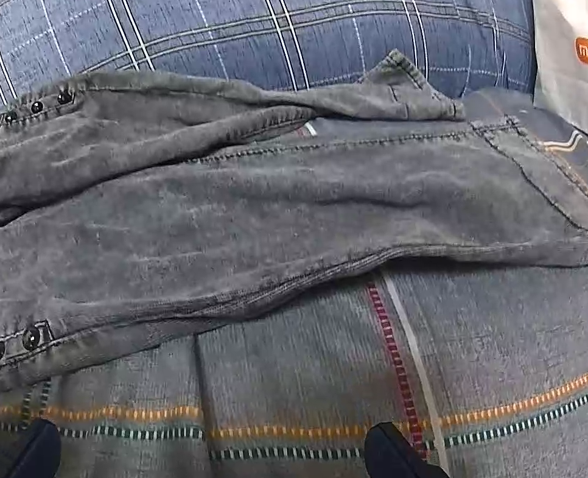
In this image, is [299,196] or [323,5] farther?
[323,5]

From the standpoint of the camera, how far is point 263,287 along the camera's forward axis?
20.0 centimetres

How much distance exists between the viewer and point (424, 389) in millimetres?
166

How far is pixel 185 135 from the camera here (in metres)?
0.33

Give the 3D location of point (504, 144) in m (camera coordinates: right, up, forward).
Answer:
(0.206, 0.100, 0.315)

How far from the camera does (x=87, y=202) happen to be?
272mm

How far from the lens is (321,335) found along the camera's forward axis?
186mm

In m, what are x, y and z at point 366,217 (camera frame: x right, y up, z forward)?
(0.048, 0.015, 0.244)

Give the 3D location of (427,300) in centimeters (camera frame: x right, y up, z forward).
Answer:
(7.5, -3.1, 19.9)

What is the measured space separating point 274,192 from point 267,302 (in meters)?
0.10

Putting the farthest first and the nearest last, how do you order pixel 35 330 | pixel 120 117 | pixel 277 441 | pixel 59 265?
pixel 120 117 > pixel 59 265 > pixel 35 330 > pixel 277 441

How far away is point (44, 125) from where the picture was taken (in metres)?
0.34

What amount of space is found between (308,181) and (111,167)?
17.3cm

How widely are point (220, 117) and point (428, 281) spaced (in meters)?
0.28

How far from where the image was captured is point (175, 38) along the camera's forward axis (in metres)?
0.38

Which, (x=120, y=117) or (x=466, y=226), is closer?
(x=466, y=226)

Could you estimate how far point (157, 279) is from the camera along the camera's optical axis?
0.21 meters

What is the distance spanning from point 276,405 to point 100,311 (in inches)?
4.29

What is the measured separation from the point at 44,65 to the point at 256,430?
0.45 meters

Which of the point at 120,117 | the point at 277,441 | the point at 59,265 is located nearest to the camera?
the point at 277,441

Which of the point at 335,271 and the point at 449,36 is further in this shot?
the point at 449,36

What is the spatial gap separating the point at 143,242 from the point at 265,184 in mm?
94

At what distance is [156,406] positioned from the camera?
0.16 meters
